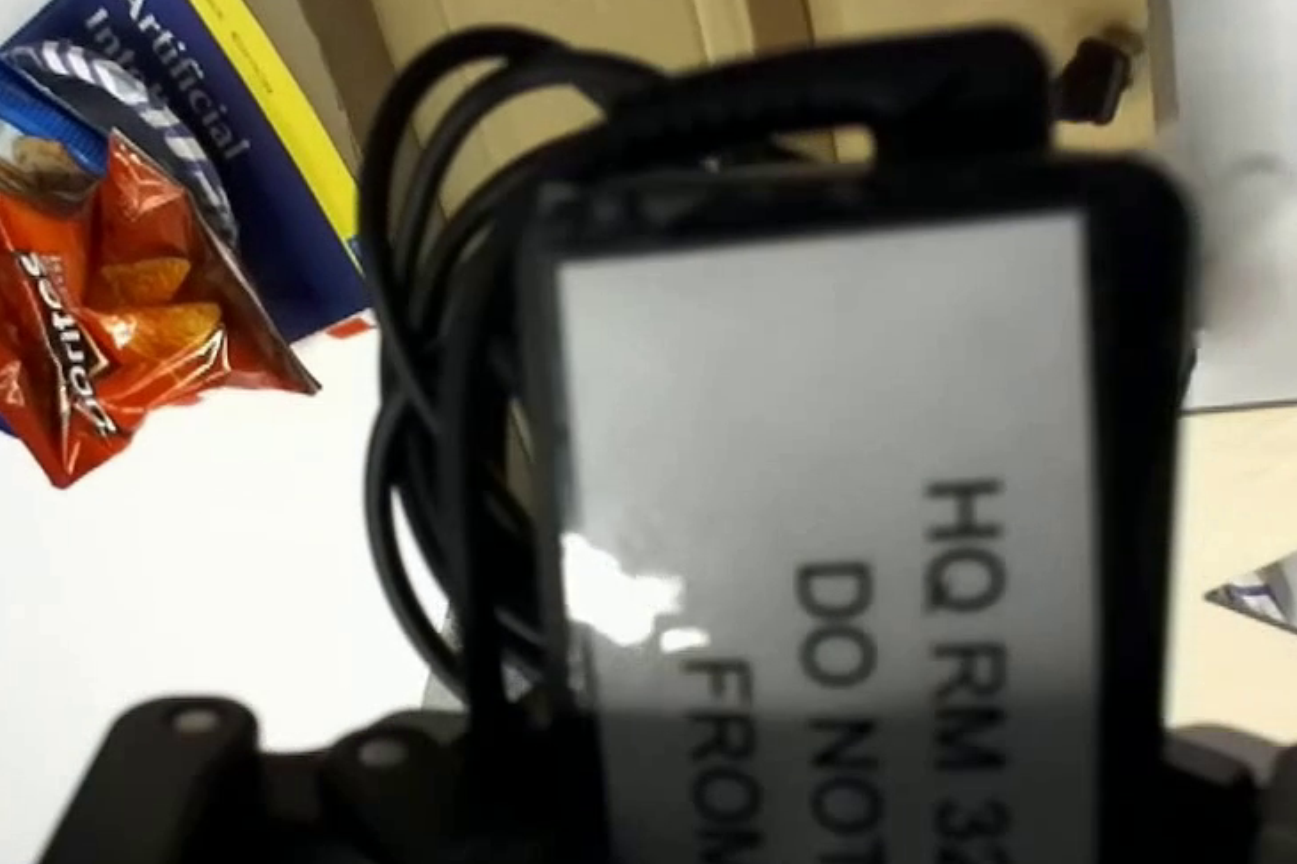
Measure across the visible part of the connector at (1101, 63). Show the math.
Physical size ~ 3.2 cm
Edges: (1072, 124), (1120, 27)
Size in pixels = sqrt((1120 - 1072)**2 + (124 - 27)**2) = 108 px
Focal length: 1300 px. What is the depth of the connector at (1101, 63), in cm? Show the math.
Distance from the camera = focal length * physical size / size in pixels = 1300 * 3.2 / 108 = 38.5 cm
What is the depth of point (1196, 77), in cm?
42.6
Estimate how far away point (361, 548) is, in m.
0.71
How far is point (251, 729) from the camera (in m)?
0.12
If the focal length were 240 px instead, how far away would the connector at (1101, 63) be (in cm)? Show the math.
Distance from the camera = focal length * physical size / size in pixels = 240 * 3.2 / 108 = 7.1 cm
